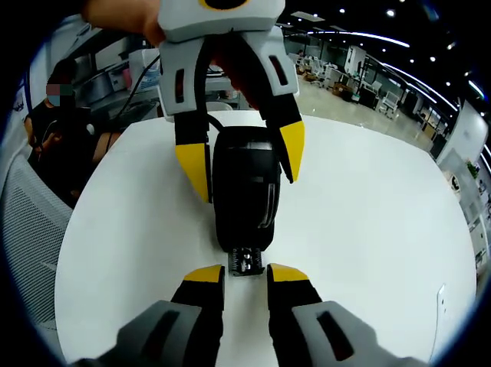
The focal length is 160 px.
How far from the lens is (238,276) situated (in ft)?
0.396

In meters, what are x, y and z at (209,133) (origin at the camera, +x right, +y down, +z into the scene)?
(-0.067, -0.095, 0.262)

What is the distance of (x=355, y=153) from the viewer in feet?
0.841

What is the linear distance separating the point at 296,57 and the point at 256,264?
478.0 cm

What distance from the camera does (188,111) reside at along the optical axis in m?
0.096

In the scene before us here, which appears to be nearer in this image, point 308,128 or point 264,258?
point 264,258

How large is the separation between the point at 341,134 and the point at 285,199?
240 mm

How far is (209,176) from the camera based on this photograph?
4.55 inches

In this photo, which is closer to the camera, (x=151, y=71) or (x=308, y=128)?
(x=308, y=128)

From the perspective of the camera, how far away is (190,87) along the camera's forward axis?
0.294 ft

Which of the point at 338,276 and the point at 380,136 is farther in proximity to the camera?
the point at 380,136

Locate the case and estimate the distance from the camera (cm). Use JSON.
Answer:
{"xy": [245, 191], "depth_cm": 9.9}

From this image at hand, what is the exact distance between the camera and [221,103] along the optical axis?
3.863ft

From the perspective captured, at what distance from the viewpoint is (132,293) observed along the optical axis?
97mm

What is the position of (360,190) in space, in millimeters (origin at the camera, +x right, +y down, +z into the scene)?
(161, 3, 195)

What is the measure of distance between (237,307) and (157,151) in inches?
9.42

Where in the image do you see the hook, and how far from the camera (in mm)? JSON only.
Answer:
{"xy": [245, 260], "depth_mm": 118}

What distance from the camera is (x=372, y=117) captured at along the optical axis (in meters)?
2.660

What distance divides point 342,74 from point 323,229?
191.21 inches
